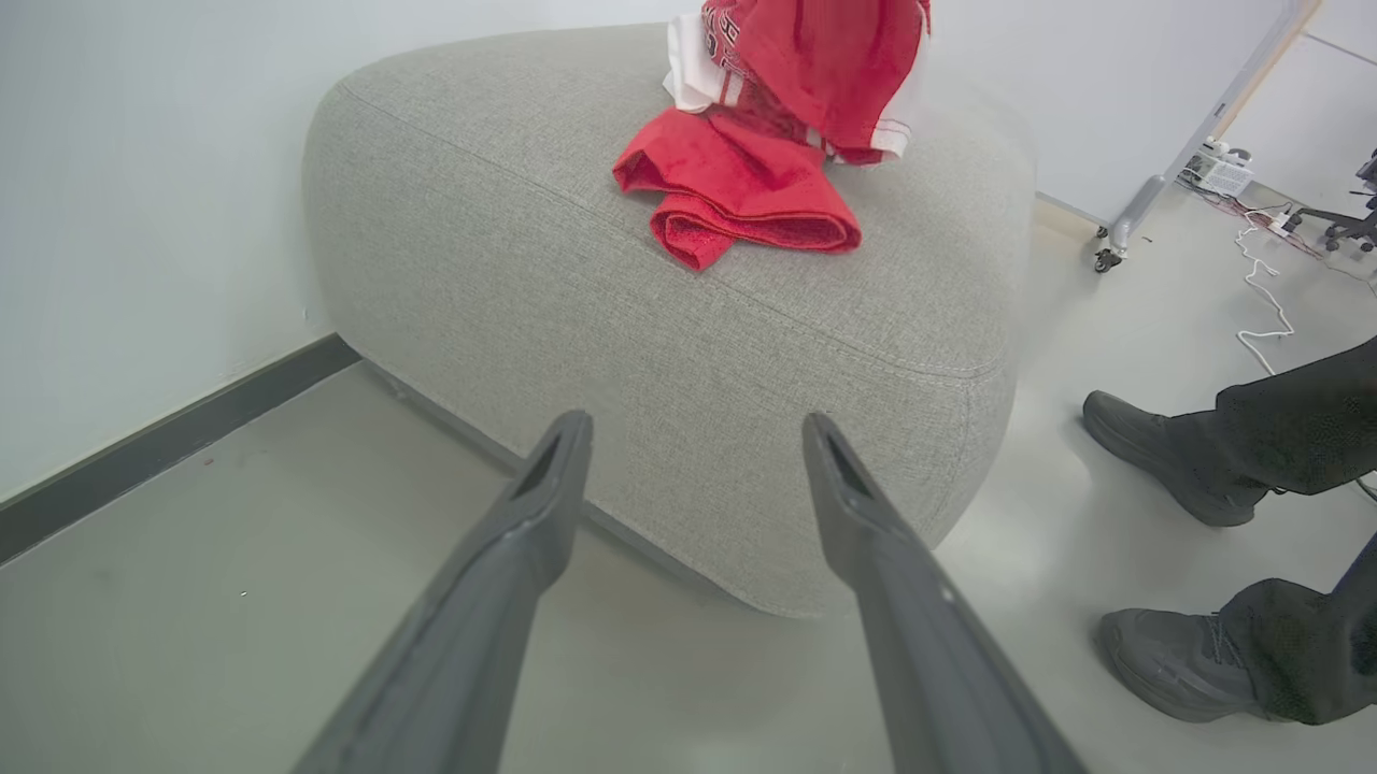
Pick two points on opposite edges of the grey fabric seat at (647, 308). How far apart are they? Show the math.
Real size ≈ 51.9 cm
Edges: (315, 256), (1012, 365)
Size in pixels = √((1012 - 315)² + (365 - 256)²) = 705 px
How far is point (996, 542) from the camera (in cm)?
64.6
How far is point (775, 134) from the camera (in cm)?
33.4
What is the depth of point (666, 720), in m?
0.428
